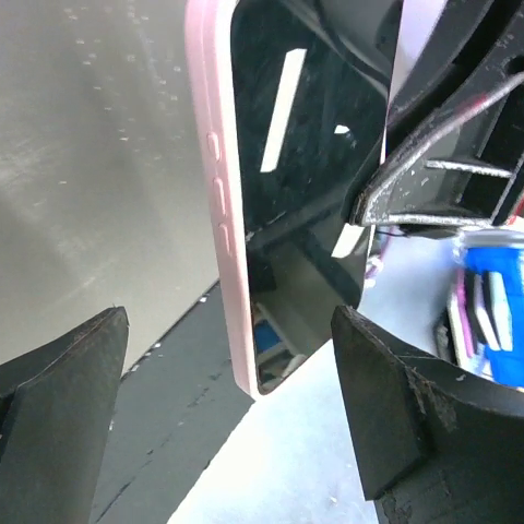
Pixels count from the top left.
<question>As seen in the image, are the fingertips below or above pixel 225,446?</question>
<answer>Above</answer>
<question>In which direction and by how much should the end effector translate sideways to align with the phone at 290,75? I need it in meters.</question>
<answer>0.015 meters to the right</answer>
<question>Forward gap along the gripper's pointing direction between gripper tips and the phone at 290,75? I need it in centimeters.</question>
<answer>Approx. 2.2 centimeters</answer>
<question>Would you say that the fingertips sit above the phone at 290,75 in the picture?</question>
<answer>No</answer>
